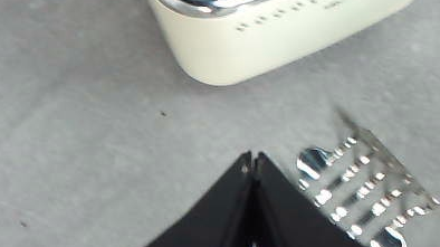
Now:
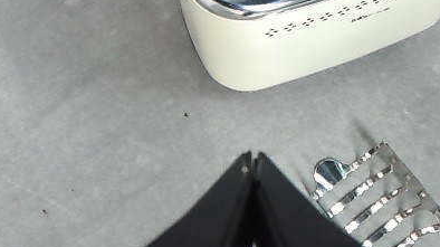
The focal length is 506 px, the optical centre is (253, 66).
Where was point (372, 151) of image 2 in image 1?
[355, 137]
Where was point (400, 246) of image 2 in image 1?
[389, 229]
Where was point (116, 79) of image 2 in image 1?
[88, 83]
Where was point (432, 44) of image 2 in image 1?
[410, 23]
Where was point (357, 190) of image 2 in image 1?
[343, 177]
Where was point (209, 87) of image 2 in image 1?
[185, 84]
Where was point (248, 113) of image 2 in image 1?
[227, 107]
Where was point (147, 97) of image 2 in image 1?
[122, 99]
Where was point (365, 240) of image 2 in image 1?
[353, 225]
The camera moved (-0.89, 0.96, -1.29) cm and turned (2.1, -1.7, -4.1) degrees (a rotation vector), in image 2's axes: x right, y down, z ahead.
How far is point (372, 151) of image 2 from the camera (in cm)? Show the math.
Match in image 1: (355, 137)
Lens distortion: small
Corrected for the turn = (355, 137) rotated by (-2.1, 1.7, 4.1) degrees = (365, 164)
Parallax in y = 164 − 151 = 13 px
Pixels from centre = 164 − 66 = 98 px
Depth = (focal length × move down − pixels from centre × move ahead) / parallax = (506 × 0.96 − 98 × (-1.29)) / 13 = (485.76 − (-126.42)) / 13 = 612.18 / 13 = 47.1 cm
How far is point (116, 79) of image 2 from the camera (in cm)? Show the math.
Match in image 1: (88, 83)
Lens distortion: small
Corrected for the turn = (88, 83) rotated by (-2.1, 1.7, 4.1) degrees = (103, 90)
Parallax in x = 103 − 116 = -13 px
Pixels from centre = 103 − 253 = -150 px
Depth = (focal length × move right − pixels from centre × move ahead) / parallax = (506 × (-0.89) − (-150) × (-1.29)) / (-13) = (-450.34 − 193.5) / (-13) = -643.84 / (-13) = 49.5 cm
